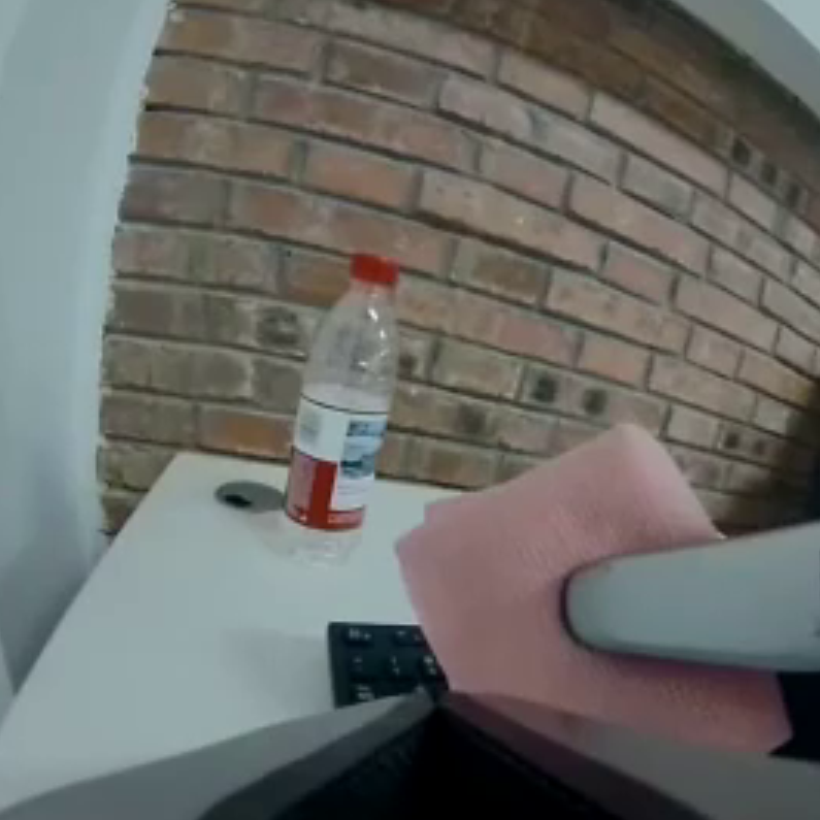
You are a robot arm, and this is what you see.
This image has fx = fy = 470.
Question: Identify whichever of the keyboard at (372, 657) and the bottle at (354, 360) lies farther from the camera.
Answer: bottle

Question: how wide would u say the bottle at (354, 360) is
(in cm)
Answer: 5.7

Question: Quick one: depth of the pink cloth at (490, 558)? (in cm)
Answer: 14.2

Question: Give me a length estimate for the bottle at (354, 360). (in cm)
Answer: 22.1

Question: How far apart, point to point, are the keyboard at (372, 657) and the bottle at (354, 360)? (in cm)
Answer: 18.6

